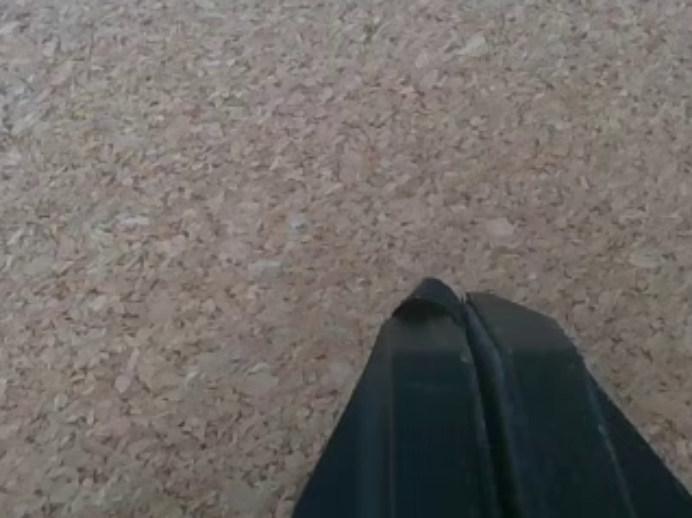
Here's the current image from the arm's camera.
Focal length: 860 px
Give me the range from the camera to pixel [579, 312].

Estimated at 10.8 centimetres.

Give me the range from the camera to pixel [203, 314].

Estimated at 11.1 centimetres.

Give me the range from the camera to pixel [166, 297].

Estimated at 11.2 centimetres.

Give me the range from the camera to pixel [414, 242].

Estimated at 11.5 centimetres.

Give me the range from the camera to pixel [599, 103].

Estimated at 12.8 centimetres.

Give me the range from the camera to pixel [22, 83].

Estimated at 13.6 centimetres.

